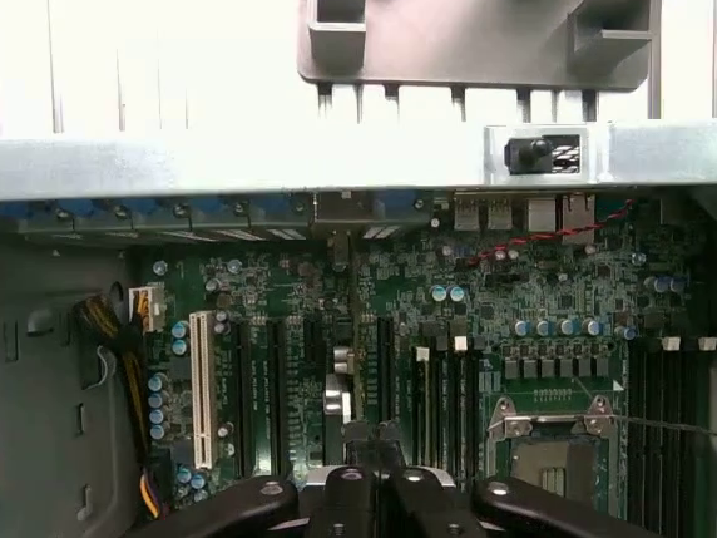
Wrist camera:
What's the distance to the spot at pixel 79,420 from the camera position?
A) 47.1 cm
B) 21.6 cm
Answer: B
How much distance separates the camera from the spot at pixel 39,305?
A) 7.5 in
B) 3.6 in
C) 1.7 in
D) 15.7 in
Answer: A
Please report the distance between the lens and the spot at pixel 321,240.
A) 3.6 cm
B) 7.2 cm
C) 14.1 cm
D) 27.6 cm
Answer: D
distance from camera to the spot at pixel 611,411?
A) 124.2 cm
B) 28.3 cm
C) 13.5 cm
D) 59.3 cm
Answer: B
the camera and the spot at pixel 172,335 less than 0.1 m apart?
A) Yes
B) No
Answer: B
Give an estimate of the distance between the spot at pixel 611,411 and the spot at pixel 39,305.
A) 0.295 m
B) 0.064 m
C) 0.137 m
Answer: A
